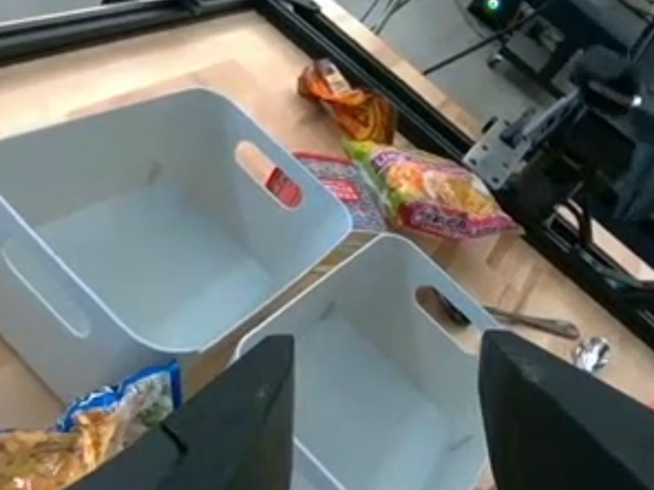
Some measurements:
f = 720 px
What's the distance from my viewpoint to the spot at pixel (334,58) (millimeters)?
770 millimeters
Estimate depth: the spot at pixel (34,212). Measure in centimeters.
39.5 centimeters
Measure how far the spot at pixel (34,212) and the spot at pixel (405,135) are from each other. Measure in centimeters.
45.7 centimeters
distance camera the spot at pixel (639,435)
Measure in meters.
0.072 meters
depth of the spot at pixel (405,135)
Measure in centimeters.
76.7 centimeters
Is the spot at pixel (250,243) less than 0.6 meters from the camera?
Yes
